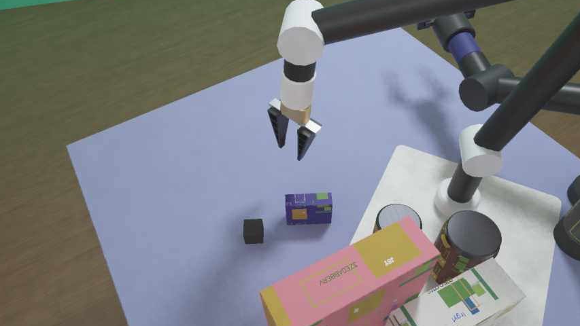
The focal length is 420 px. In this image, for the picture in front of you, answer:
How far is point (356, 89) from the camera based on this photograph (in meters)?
1.044

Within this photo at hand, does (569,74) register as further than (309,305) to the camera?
Yes

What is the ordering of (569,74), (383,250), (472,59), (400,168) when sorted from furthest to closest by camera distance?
(400,168), (472,59), (569,74), (383,250)

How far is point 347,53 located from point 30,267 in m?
1.623

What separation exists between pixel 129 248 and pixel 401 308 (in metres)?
0.523

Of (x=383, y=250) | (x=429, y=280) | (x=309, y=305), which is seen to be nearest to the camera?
(x=309, y=305)

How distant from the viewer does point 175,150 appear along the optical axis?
0.945 metres

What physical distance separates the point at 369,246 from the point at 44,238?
189.5cm

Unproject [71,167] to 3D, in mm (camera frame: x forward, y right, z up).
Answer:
(2151, -1120, -22)

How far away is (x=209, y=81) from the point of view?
8.274ft

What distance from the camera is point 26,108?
8.010 ft

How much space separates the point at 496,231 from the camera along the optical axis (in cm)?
64.4

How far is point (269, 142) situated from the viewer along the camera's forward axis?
3.108 ft

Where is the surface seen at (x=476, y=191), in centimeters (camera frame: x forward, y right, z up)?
(80.3, 35.5, -5.5)

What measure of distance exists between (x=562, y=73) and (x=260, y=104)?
0.643 metres

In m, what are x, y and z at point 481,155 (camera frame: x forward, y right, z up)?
(0.665, 0.302, 0.012)

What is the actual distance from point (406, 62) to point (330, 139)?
0.339m

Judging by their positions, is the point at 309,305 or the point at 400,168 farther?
the point at 400,168

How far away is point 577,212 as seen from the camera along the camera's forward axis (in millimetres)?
706

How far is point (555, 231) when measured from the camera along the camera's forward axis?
0.775 m

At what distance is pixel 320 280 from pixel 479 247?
322 mm

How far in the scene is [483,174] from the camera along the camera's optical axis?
700 millimetres
